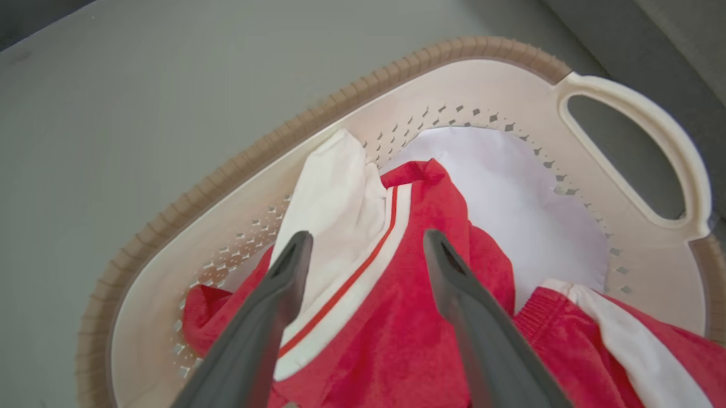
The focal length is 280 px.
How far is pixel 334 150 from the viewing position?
161 millimetres

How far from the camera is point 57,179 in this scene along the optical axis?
278 mm

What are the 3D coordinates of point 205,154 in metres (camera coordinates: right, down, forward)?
(-0.168, -0.066, 0.291)

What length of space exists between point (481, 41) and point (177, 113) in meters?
0.307

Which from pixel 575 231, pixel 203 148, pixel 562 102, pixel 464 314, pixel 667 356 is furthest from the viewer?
pixel 203 148

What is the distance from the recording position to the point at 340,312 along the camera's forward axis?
0.135 metres

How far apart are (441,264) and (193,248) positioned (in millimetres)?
133

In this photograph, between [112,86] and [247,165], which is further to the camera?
[112,86]

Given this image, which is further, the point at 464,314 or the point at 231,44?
the point at 231,44

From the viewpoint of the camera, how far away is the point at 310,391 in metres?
0.128

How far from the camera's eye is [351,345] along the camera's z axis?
13.5 cm

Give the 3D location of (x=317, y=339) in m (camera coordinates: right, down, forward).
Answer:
(-0.021, 0.058, 0.128)

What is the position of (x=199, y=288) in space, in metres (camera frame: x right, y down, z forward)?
(-0.102, 0.045, 0.169)

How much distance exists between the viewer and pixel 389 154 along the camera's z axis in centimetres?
23.1

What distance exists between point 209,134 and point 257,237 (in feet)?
0.556

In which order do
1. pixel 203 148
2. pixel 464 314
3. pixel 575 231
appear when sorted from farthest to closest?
pixel 203 148 → pixel 575 231 → pixel 464 314

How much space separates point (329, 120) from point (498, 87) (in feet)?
0.375

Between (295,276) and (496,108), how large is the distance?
18.4cm

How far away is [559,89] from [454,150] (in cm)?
8.2

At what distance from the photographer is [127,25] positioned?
31.4 centimetres

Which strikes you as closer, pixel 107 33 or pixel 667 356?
pixel 667 356

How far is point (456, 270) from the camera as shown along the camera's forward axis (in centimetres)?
8.8

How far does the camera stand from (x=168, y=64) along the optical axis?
30.7 centimetres
